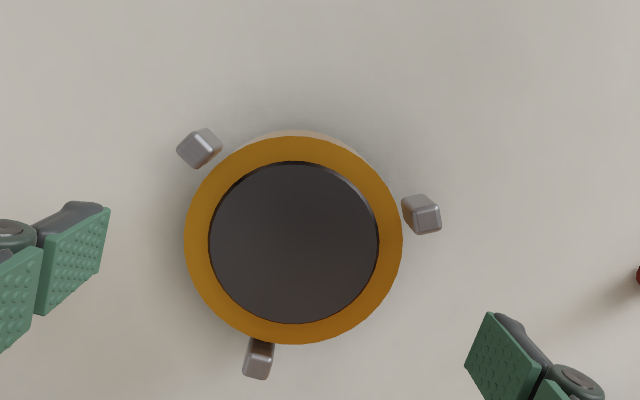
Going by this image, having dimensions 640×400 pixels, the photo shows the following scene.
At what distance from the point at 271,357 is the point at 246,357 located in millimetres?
12

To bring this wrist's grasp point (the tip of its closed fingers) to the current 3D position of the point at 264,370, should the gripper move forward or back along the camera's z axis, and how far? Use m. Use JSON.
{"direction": "forward", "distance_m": 0.062}

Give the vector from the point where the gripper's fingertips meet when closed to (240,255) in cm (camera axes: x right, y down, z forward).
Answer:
(-3.0, -0.6, 5.4)

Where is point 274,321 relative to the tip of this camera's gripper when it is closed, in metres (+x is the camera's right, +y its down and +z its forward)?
(-0.015, 0.028, 0.063)

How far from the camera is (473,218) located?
0.895 feet

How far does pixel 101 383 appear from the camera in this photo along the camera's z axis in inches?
11.40

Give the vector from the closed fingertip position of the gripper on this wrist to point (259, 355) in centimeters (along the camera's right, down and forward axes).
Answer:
(-2.2, 4.4, 6.1)

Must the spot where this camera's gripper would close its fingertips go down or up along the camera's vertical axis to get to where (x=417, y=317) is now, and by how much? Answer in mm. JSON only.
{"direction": "down", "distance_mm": 40}

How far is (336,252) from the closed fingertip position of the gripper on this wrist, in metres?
0.06

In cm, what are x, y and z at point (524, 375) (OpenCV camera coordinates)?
(6.3, 5.4, 14.1)

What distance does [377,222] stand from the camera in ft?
0.73

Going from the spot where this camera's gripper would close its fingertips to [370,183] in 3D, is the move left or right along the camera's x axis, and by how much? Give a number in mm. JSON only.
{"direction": "right", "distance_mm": 32}

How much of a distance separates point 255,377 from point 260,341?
0.02 metres

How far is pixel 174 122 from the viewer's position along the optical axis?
0.26 meters

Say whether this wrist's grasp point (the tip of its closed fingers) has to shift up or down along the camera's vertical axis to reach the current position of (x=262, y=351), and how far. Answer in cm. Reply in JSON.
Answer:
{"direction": "down", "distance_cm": 4.3}

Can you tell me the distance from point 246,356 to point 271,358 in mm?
12

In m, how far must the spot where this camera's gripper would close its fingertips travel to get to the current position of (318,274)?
0.06

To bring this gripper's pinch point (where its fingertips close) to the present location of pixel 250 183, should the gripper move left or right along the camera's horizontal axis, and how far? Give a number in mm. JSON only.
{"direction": "left", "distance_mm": 24}

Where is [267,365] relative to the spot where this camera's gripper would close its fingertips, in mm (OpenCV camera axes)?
(-18, 49, 61)

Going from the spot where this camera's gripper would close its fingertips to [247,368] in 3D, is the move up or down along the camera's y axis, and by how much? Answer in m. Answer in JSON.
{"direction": "down", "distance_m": 0.050}
